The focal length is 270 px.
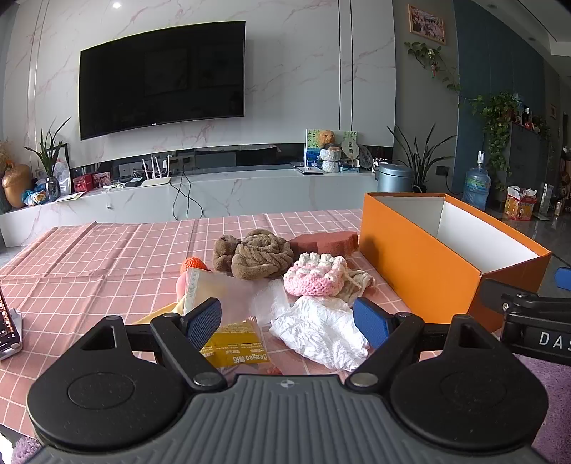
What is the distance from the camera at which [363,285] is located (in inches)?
14.33

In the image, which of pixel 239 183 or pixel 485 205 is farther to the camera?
pixel 485 205

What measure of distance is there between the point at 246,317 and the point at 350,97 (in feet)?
6.164

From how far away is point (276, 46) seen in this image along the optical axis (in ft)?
4.865

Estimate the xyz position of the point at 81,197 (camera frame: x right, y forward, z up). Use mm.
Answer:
(-1394, 1390, 279)

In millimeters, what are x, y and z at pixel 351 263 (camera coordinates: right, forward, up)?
(116, 469, -44)

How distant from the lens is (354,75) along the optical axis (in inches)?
65.37

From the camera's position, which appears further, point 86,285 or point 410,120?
point 410,120

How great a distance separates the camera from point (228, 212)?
166.4 cm

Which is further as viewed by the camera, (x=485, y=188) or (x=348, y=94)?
(x=485, y=188)

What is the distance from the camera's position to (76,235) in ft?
1.865

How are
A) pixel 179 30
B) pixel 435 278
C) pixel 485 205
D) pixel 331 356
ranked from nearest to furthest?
pixel 331 356, pixel 435 278, pixel 179 30, pixel 485 205

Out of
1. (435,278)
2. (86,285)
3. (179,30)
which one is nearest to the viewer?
(435,278)

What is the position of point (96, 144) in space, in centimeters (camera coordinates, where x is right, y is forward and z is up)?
(-139.9, 149.5, 69.2)

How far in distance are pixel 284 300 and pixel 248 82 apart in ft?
5.542

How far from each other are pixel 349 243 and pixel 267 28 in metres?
1.785

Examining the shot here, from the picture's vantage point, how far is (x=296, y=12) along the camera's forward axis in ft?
4.536

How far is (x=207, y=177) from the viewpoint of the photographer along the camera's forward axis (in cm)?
163.9

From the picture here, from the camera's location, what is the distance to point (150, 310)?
1.118 ft

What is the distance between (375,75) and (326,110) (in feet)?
1.705

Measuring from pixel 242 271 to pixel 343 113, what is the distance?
1.772 meters

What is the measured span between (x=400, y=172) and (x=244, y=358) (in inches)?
63.09

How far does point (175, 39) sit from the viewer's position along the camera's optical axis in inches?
48.92
